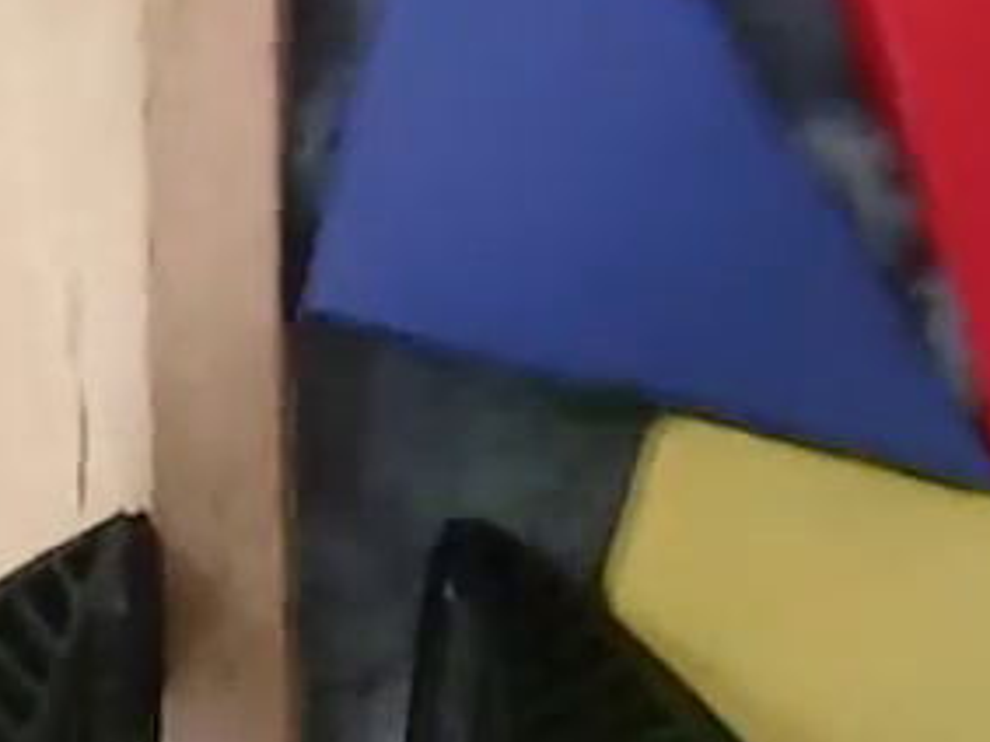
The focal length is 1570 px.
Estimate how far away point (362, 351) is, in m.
0.122
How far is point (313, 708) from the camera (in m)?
0.126
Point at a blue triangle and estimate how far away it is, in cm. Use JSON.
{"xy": [596, 152], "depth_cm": 10.9}
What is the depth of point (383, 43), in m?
0.110
